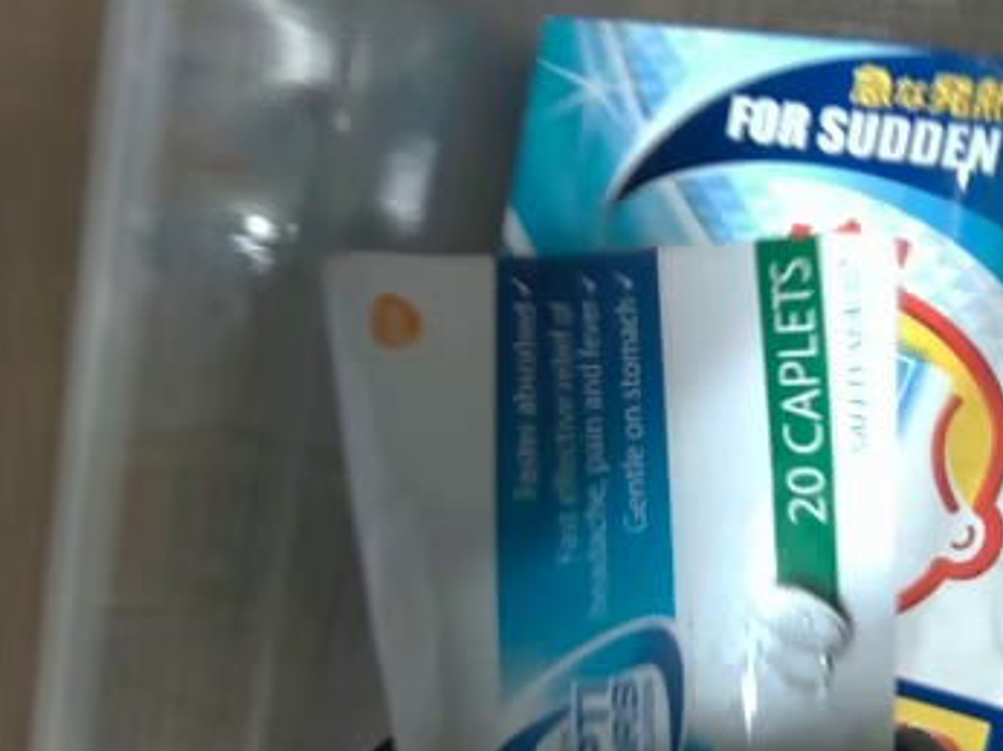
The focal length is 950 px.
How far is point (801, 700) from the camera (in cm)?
7.7
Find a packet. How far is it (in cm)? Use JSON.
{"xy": [618, 410], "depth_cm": 7.9}
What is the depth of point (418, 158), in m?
0.198
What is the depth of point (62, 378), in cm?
23.3
